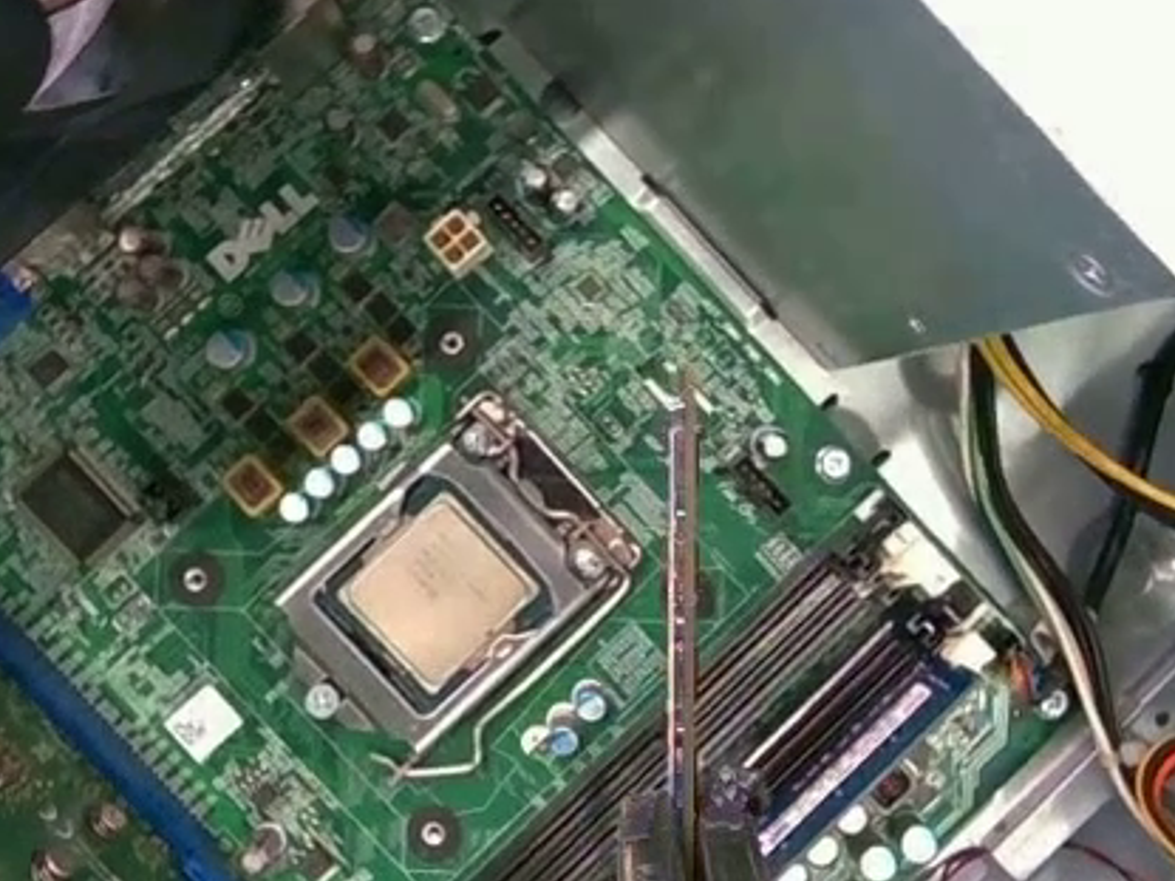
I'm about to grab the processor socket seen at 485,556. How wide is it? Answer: around 1.8 inches
